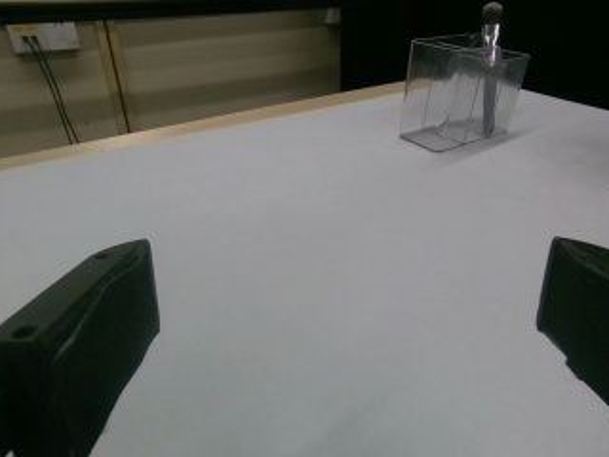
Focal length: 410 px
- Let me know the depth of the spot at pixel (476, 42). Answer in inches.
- 17.7 in
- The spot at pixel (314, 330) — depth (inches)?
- 8.5 in
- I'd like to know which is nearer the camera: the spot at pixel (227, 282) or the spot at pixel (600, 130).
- the spot at pixel (227, 282)
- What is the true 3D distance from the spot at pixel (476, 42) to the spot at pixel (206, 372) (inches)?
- 17.4 in
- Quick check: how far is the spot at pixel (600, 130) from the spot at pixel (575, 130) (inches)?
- 1.2 in
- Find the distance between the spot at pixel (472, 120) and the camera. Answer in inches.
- 16.6 in
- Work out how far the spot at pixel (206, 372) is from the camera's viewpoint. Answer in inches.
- 7.6 in
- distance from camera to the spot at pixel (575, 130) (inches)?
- 19.0 in
